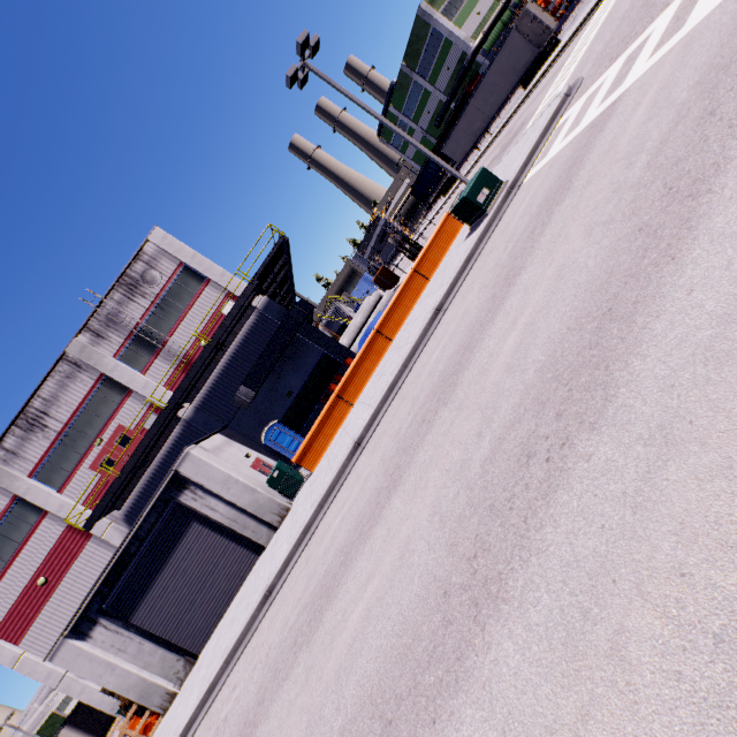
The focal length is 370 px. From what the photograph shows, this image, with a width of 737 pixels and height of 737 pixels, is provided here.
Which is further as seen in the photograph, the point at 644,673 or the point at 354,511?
the point at 354,511

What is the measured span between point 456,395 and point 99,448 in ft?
75.6

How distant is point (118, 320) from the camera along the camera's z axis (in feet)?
71.1

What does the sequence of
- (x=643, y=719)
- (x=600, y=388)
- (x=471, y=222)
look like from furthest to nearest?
(x=471, y=222), (x=600, y=388), (x=643, y=719)

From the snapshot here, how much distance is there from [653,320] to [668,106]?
15.8 ft

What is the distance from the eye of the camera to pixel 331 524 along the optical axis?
379 inches

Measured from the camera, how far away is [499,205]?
12.5m

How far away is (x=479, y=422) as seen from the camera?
18.2 feet

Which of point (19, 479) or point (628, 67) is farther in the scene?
point (19, 479)

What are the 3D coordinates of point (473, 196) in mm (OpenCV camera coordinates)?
(3708, -6059, 12969)

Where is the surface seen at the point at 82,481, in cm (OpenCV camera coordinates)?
(-1654, 656, 2130)

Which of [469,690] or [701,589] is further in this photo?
[469,690]

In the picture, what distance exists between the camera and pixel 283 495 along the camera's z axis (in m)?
15.8

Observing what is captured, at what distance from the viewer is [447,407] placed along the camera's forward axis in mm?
7051

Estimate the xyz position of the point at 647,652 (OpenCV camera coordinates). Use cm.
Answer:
(163, 166, 215)

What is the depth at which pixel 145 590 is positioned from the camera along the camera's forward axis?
48.2 ft

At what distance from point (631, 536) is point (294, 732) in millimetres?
5628

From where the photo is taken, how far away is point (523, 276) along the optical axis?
735 cm

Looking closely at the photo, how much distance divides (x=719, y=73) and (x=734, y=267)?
418 centimetres

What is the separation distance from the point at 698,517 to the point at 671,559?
308mm

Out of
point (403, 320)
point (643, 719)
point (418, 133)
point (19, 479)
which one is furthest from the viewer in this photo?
point (418, 133)

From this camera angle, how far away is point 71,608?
825 inches

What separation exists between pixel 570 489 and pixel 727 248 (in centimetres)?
257
